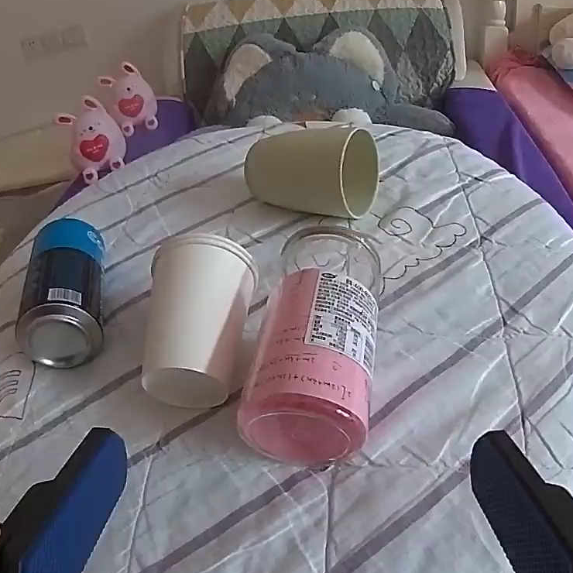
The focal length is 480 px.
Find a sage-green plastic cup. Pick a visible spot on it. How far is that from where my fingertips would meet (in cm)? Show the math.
Where the fingertips would meet: at (299, 440), depth ~ 12.9 cm
Sage-green plastic cup: at (324, 170), depth ~ 37.4 cm
Forward = object depth - fingertip depth = 37.4 - 12.9 = 24.5 cm
Right of the fingertips ~ 2.2 cm
Down from the fingertips ~ -14.7 cm
Total distance = sqrt(forward**2 + right**2 + down**2) = sqrt(24.5**2 + 2.2**2 + (-14.7)**2) = 28.7 cm
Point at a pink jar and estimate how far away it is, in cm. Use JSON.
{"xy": [306, 391], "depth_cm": 22.0}
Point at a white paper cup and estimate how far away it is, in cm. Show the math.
Pixel: (203, 276)
Opposite edges: (192, 407), (207, 234)
Span in the image = sqrt((207 - 192)**2 + (407 - 234)**2) = 174 px
Physical span ~ 11.0 cm
Distance from the camera = focal length * physical span / span in the image = 480 * 11.0 / 174 = 30.3 cm
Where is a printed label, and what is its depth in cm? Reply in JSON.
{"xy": [344, 307], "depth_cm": 25.9}
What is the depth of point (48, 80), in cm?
134.2
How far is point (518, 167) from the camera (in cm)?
71.4
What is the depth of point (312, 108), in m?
0.968
